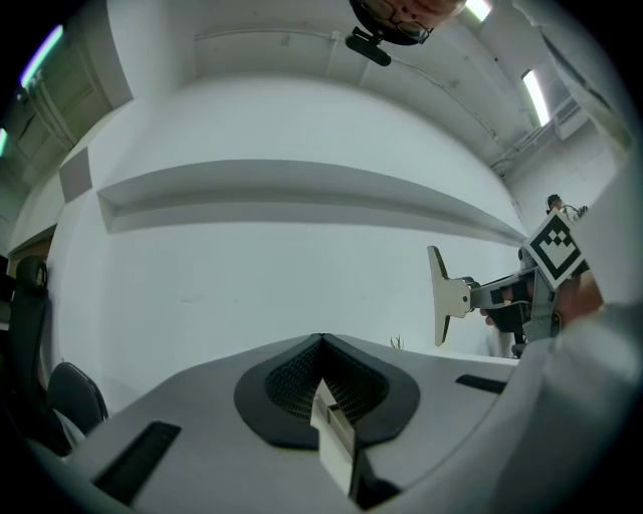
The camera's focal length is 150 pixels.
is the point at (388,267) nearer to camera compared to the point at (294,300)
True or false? false
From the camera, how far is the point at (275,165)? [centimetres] The depth is 48.4 centimetres.
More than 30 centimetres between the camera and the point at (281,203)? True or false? true
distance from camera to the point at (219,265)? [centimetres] 47.3 centimetres or so.
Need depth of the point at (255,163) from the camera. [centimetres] Roughly 46.1 centimetres.
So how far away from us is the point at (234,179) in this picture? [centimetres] About 51.0 centimetres.
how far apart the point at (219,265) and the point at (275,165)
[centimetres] Around 41.0 centimetres, point to point.
